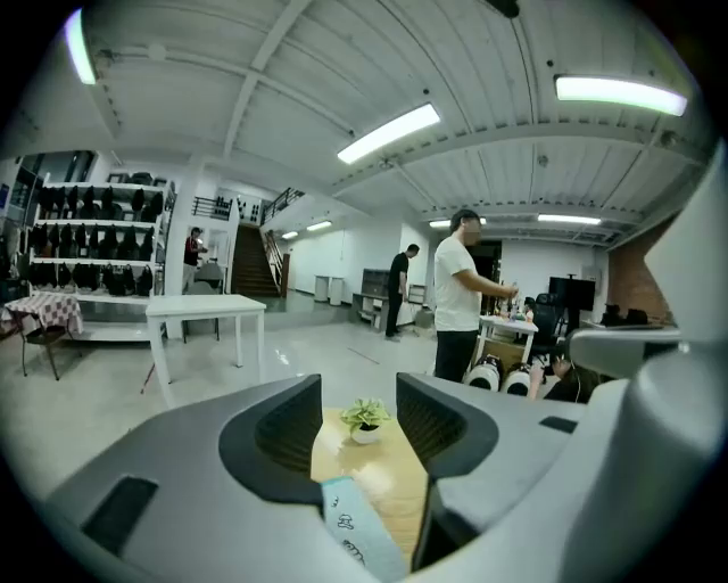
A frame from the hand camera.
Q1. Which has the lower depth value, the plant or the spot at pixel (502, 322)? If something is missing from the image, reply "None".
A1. plant

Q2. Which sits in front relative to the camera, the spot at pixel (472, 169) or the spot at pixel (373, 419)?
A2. spot at pixel (373, 419)

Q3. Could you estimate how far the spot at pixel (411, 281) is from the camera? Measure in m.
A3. 4.11

